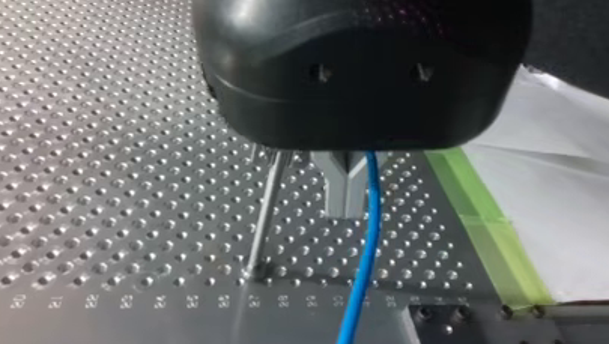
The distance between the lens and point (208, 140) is 42 cm.
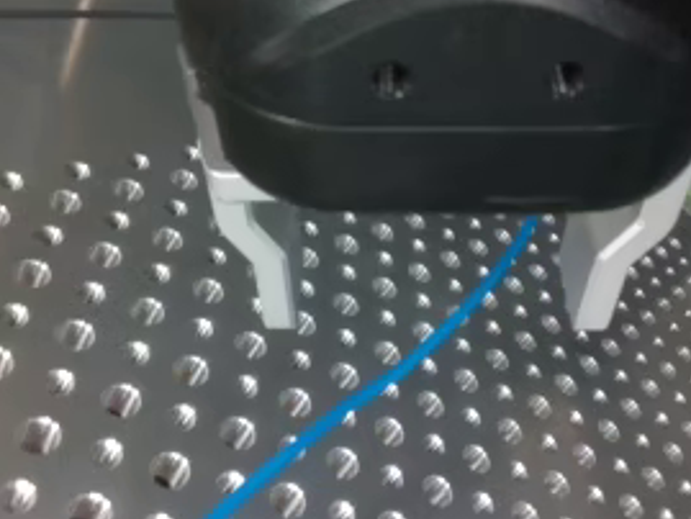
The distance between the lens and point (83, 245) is 21 cm.
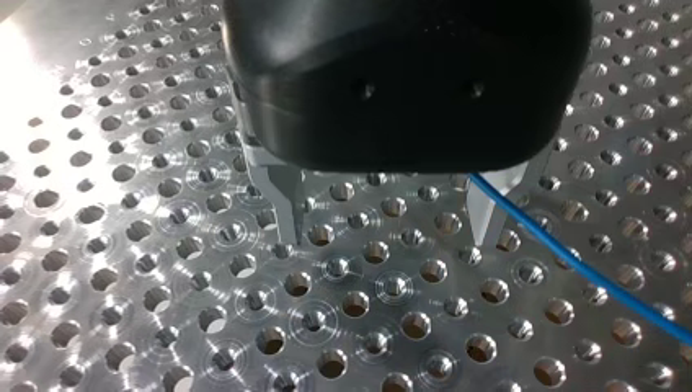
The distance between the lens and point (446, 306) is 16 cm.
